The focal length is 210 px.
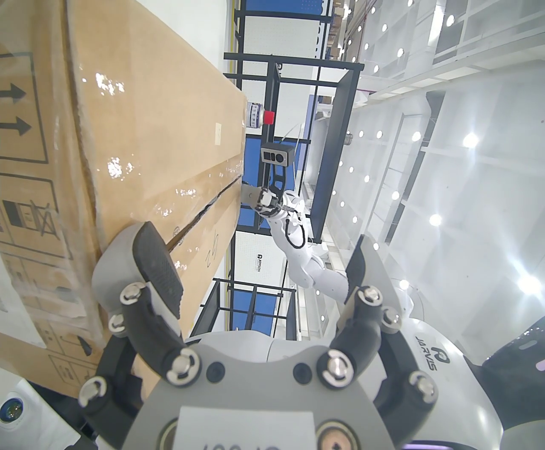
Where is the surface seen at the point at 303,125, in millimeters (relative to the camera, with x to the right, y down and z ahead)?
(582, -1386, 2713)

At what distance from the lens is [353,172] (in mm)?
6094

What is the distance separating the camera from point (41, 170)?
0.206 ft

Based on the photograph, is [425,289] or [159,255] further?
[425,289]

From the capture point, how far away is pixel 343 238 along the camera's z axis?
6.385 meters

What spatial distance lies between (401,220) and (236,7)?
5083mm

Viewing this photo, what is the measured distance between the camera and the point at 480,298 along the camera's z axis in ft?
10.710

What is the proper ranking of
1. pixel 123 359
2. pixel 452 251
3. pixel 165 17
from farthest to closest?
pixel 452 251, pixel 165 17, pixel 123 359

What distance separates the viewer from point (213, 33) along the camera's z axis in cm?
51.8

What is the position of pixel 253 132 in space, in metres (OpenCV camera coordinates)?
(-0.103, -1.327, 2.805)

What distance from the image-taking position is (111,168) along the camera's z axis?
0.074 metres

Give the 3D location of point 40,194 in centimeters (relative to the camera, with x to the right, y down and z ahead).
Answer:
(-7.7, -1.2, 6.6)

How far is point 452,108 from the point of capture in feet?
11.887

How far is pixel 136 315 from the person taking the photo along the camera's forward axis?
0.213 feet

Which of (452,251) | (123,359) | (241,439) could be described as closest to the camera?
(241,439)

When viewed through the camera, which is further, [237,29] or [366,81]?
[366,81]

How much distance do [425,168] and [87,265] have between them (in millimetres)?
5620

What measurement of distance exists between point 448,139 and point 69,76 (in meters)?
5.489

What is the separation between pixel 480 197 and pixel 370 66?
4158mm

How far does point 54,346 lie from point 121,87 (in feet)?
0.488

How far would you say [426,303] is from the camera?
13.381 ft

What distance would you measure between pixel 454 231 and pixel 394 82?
11.765 ft

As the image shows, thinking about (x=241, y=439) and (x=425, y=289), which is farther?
(x=425, y=289)
